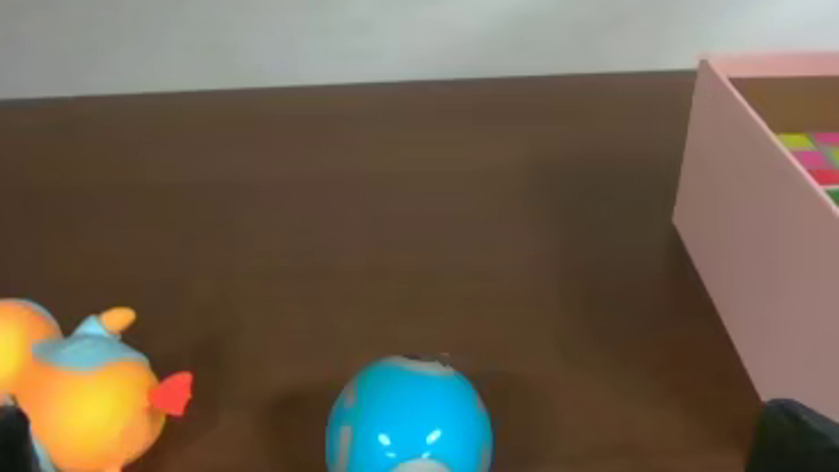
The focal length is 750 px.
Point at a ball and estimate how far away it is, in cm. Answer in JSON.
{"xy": [409, 441], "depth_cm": 24.1}
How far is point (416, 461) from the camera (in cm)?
23.9
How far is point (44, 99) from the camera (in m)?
0.625
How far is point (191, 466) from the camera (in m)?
0.298
